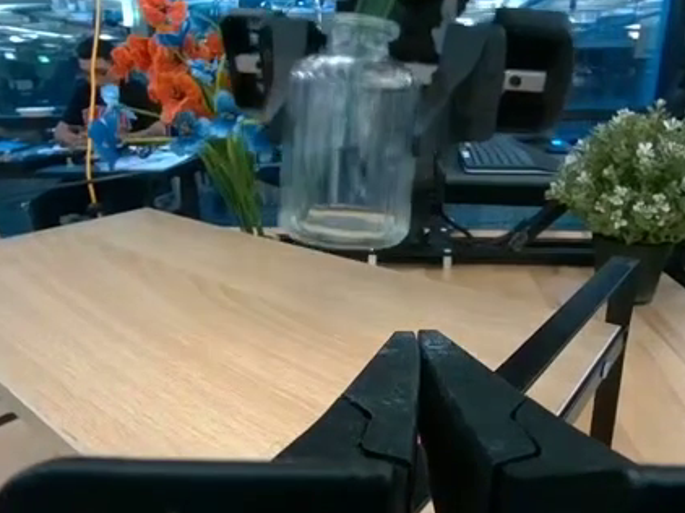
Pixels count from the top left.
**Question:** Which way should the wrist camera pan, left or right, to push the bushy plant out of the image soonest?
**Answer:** left

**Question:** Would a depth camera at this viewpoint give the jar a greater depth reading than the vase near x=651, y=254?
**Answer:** no

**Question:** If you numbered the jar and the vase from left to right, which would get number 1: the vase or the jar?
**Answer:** the jar

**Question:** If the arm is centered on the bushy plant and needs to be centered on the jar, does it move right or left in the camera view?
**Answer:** left

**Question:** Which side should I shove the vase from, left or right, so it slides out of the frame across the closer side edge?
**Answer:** left

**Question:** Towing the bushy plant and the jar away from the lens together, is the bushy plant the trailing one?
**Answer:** no

